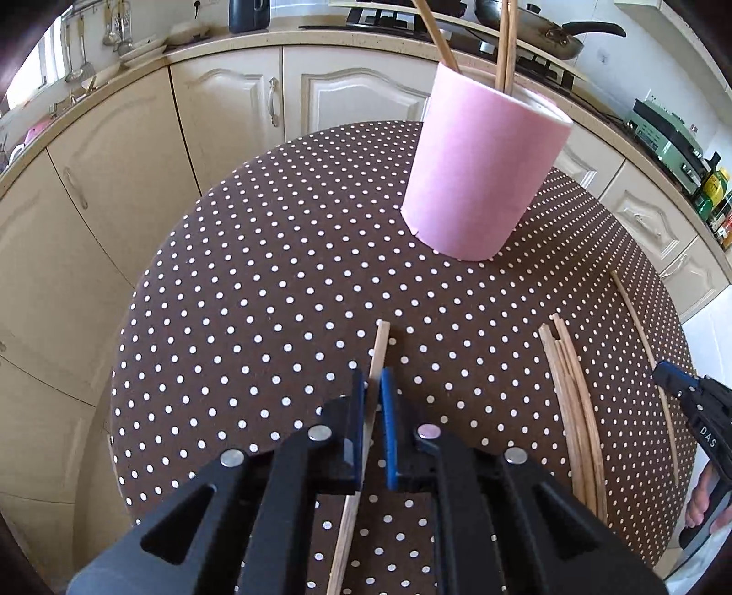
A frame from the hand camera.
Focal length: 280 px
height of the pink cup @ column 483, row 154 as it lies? 107 mm
